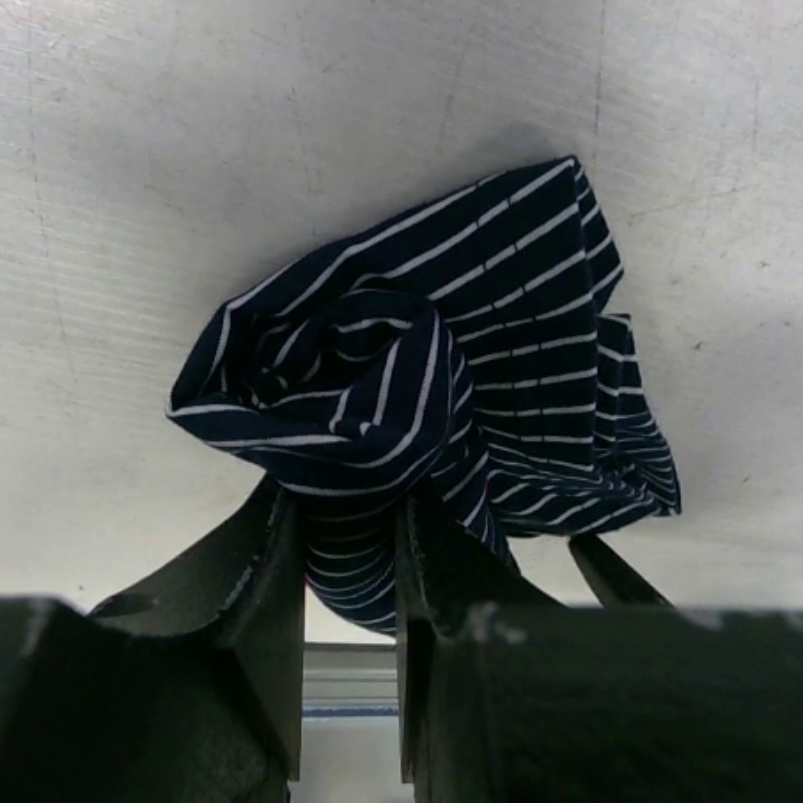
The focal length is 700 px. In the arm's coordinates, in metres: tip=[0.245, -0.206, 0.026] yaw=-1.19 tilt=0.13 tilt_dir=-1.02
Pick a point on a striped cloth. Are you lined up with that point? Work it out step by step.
Striped cloth: at (440, 346)
Spot straight below the gripper: (352, 400)
Offset right in the image ≈ 0.015 m
Offset up in the image ≈ 0.036 m
Image right, in the arm's axes = (cos(yaw), sin(yaw)) = (cos(-1.19), sin(-1.19)) = (0.372, -0.928)
Image up, in the arm's axes = (-sin(yaw), cos(yaw)) = (0.928, 0.372)
Move = offset right × image right + offset up × image up = 0.015 × (0.372, -0.928) + 0.036 × (0.928, 0.372) = (0.039, -0.001) m
Goal = tip + move = (0.245, -0.206) + (0.039, -0.001) = (0.284, -0.207) m
Length of the move = √(0.039² + (-0.001)²) = 0.039 m
Lined up (within 0.02 m)? 0.039 ≥ 0.02, so no
